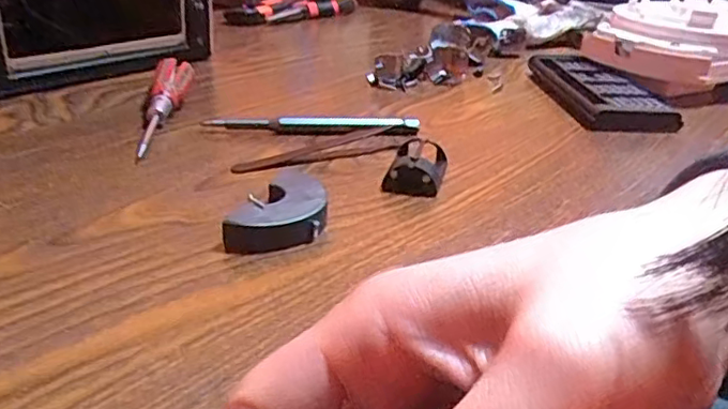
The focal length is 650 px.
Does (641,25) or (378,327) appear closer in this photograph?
(378,327)

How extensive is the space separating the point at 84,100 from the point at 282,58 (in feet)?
0.69

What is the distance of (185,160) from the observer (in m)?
0.37

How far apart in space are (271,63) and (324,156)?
24.0 centimetres

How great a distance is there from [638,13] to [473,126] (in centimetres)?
22.2

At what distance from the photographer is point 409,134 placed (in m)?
0.42

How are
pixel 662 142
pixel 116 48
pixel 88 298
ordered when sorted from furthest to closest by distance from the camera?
pixel 116 48
pixel 662 142
pixel 88 298

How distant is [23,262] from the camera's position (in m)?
0.26

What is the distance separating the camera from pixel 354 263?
280mm

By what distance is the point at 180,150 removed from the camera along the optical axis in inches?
15.13

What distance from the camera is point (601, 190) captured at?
365 mm

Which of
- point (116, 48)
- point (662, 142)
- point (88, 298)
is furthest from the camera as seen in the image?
point (116, 48)

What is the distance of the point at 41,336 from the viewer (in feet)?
0.73

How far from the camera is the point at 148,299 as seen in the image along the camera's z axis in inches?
9.71

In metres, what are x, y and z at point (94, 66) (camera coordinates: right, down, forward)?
(-0.197, -0.101, 0.476)

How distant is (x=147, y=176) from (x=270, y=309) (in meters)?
0.14

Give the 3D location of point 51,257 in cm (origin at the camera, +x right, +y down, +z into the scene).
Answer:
(-12.9, 2.2, 27.0)

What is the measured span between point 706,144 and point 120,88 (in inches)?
16.41

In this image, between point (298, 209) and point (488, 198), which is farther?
point (488, 198)

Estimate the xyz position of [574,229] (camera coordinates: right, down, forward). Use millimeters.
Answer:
(51, 6, 158)

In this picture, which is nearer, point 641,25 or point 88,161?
point 88,161

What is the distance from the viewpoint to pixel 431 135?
0.43 metres
